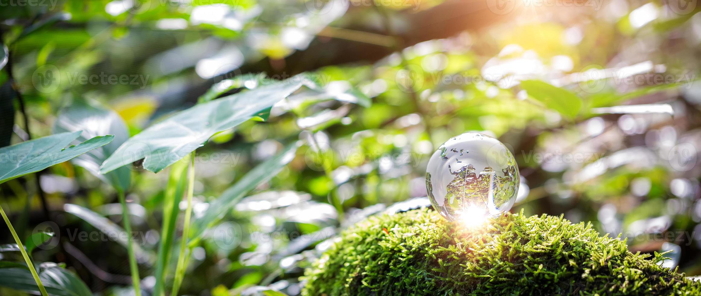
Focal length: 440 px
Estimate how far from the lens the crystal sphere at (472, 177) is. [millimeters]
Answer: ~273 millimeters
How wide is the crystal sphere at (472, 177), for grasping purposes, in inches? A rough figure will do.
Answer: ~2 inches
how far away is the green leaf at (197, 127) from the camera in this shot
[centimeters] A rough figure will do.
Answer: ~29 centimeters
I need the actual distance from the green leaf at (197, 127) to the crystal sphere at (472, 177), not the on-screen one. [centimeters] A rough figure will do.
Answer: ~18 centimeters
